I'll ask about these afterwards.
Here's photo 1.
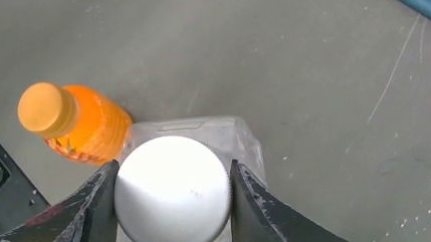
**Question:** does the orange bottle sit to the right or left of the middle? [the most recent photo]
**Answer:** left

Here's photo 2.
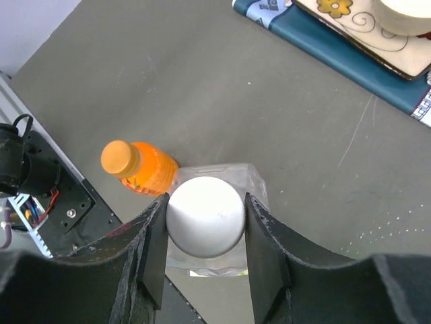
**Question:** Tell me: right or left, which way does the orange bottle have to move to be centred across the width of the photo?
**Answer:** right

